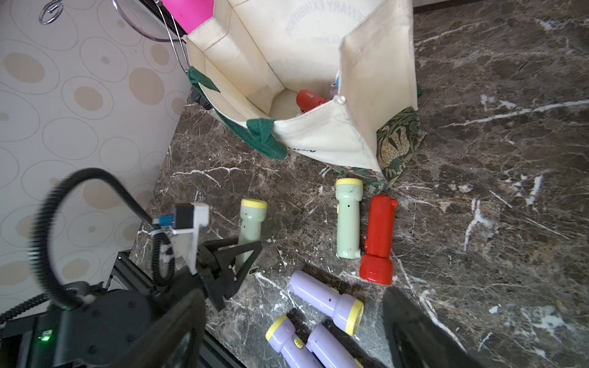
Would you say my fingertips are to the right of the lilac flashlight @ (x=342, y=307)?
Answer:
no
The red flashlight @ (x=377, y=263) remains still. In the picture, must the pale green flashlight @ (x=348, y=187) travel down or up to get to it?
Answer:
down
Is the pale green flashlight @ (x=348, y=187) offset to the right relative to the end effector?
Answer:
yes
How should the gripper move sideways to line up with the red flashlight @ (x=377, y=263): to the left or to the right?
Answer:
right
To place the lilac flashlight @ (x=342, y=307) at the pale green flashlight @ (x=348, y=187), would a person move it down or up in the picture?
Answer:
up
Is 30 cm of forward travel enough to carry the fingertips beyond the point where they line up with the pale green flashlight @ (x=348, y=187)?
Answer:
yes
